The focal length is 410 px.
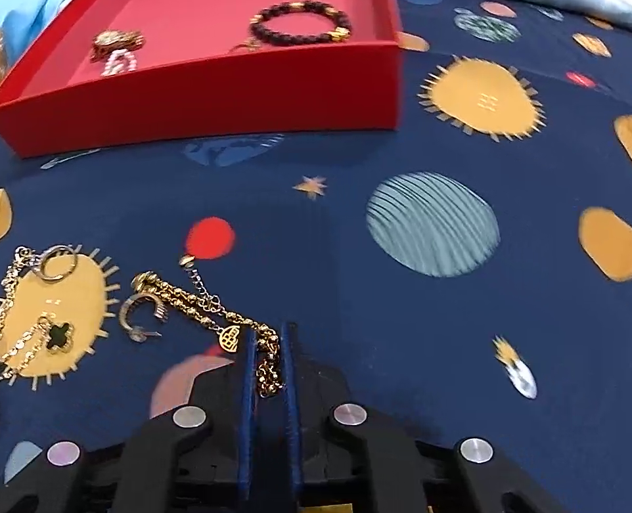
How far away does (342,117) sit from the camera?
0.177 meters

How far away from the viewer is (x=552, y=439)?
100mm

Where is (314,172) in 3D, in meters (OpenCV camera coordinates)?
(0.000, -0.035, 0.169)

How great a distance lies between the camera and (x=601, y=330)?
118mm

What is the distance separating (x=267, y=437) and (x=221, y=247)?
0.075 meters

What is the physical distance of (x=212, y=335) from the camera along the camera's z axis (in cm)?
13.3

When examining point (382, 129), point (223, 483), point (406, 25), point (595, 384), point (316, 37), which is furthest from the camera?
point (406, 25)

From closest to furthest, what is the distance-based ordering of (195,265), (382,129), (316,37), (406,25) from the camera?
1. (195,265)
2. (382,129)
3. (316,37)
4. (406,25)

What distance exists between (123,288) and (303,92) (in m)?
0.111

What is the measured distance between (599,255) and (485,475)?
119 mm

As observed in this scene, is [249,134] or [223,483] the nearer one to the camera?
[223,483]

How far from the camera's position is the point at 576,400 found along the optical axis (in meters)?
0.106

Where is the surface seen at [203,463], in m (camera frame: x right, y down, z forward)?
(-0.020, 0.039, 0.066)

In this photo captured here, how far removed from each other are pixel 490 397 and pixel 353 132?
5.04 inches

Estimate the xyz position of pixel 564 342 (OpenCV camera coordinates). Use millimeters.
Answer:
(85, 30, 118)

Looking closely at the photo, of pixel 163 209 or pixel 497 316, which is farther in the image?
pixel 163 209

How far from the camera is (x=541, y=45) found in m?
0.240

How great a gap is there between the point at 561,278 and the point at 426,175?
70 mm

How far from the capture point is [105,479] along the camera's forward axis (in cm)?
5.9

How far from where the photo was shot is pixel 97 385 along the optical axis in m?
0.123

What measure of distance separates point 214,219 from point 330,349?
7.3 cm

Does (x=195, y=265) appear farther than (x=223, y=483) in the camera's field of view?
Yes

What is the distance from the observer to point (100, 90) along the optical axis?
0.163 metres
